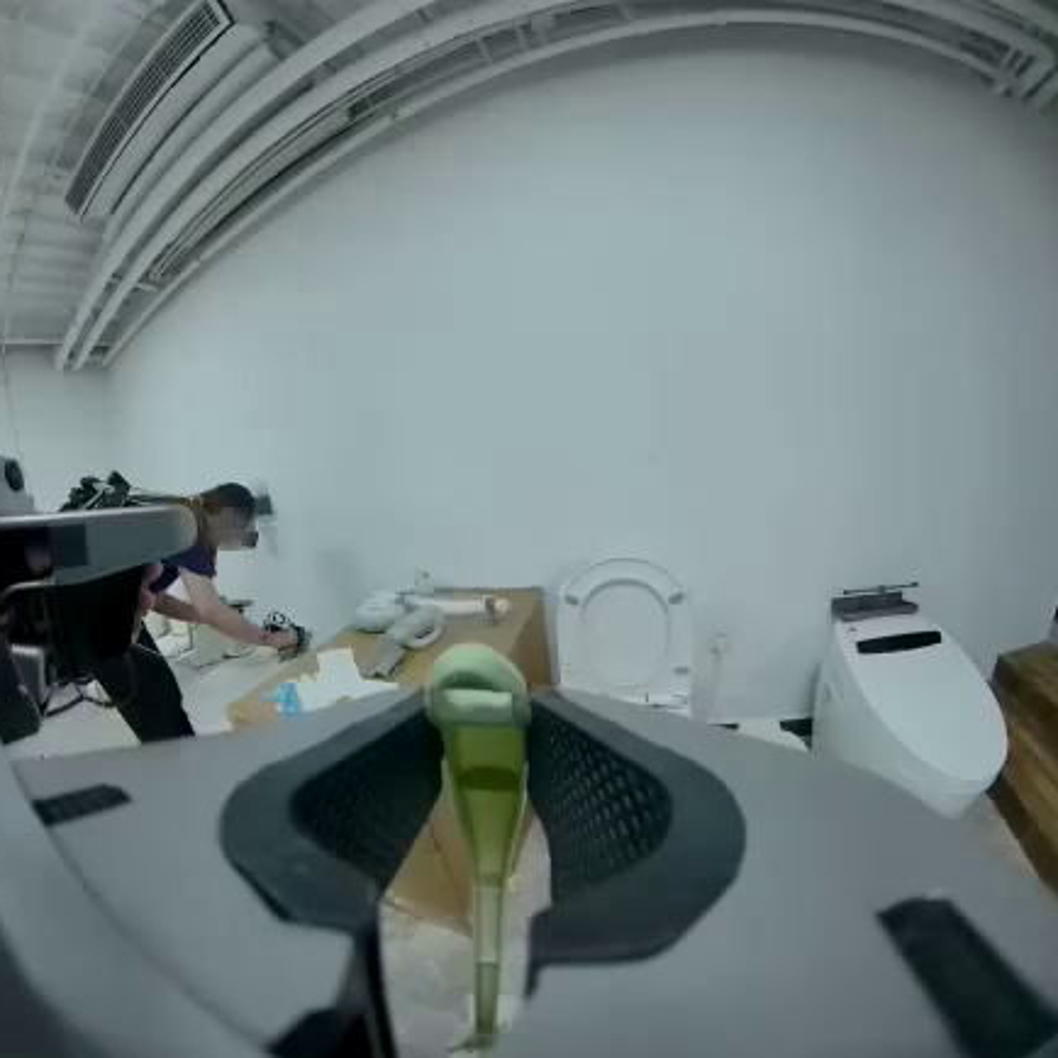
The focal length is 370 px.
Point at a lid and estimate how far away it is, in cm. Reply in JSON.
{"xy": [625, 620], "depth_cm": 94.6}
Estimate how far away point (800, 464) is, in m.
0.89
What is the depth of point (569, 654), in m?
0.99
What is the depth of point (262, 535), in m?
1.75
